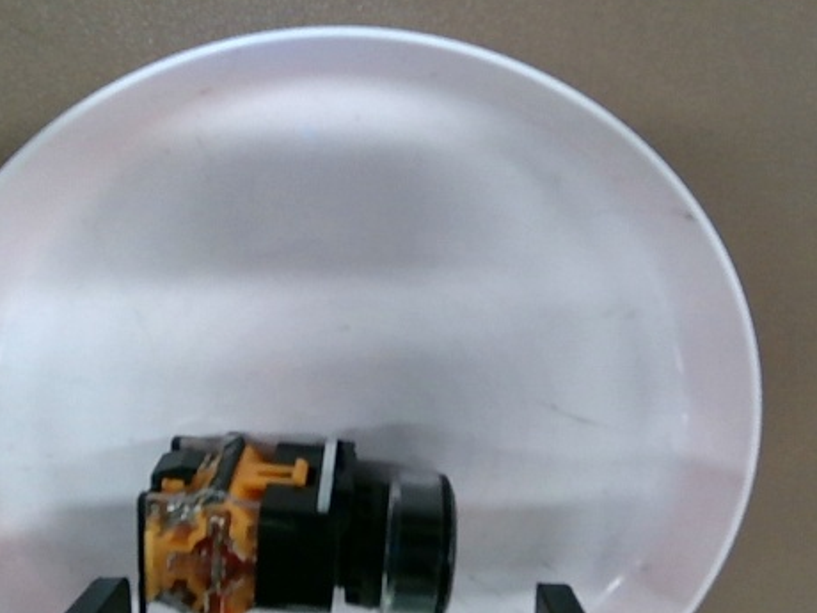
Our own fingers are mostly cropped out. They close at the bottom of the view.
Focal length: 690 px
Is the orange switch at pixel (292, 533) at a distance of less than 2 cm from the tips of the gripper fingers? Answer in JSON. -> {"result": false}
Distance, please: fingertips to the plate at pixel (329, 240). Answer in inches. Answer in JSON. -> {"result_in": 3.3}
